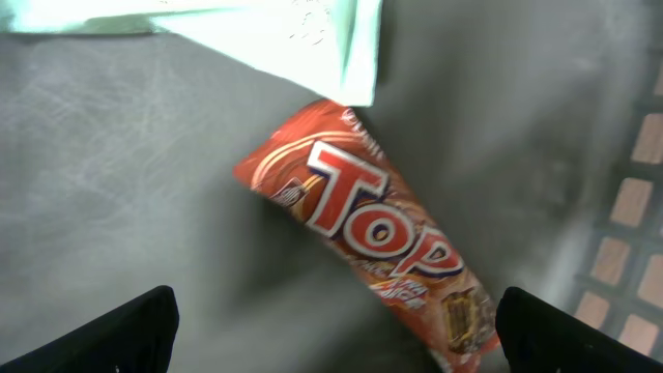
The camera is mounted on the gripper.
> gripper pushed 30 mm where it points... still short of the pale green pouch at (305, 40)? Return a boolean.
true
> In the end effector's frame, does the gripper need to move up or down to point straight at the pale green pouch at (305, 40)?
up
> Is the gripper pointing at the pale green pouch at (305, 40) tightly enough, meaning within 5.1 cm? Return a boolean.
false
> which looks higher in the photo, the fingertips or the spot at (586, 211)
the spot at (586, 211)
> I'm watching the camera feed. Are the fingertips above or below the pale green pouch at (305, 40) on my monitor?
below
